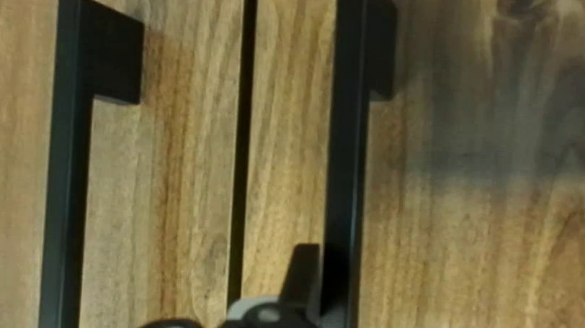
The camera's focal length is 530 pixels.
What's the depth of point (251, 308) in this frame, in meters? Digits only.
0.117
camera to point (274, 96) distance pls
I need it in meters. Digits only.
0.210
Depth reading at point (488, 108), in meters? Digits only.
0.173
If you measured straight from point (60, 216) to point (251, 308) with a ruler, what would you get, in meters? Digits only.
0.117
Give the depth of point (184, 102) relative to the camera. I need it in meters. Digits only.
0.228
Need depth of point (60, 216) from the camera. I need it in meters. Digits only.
0.205
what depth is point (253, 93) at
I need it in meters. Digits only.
0.214
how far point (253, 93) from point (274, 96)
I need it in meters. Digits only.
0.010
